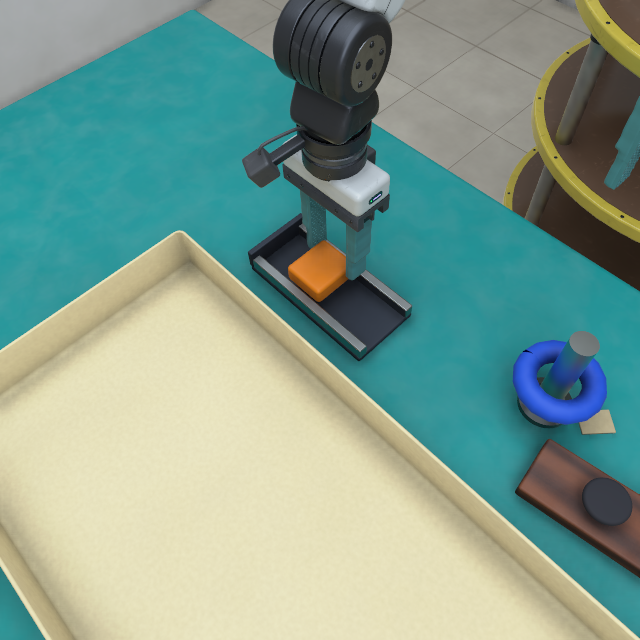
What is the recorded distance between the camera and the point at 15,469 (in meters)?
0.62

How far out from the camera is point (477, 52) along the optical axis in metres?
2.20

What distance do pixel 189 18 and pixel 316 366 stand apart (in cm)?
75.8

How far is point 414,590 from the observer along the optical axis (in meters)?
0.55

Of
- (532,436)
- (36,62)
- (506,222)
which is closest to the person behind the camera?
(532,436)

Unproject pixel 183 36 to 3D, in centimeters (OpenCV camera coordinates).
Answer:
(-23.6, -49.1, 103.1)

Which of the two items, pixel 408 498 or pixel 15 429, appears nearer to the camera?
pixel 408 498

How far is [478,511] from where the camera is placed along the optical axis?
1.787 ft

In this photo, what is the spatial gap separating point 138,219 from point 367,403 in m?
0.43

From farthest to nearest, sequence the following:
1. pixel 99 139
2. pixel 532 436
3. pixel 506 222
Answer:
pixel 99 139 > pixel 506 222 > pixel 532 436

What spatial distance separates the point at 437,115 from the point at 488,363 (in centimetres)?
155.5

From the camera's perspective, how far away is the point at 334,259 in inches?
27.64

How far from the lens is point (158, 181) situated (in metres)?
0.84

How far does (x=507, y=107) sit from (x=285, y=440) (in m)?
1.77

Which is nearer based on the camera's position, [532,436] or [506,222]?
[532,436]

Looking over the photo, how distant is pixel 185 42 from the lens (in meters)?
1.02

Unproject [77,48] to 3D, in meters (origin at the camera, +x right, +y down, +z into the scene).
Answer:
(-0.886, -0.992, 2.176)

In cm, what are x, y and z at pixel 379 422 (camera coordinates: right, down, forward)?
(6.0, 10.3, 59.7)

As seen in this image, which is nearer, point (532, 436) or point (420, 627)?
point (420, 627)

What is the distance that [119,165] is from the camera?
2.836 feet

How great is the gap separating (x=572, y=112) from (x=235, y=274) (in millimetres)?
580

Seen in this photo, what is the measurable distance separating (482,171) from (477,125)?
21.6cm

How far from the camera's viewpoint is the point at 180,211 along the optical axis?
81.2 cm
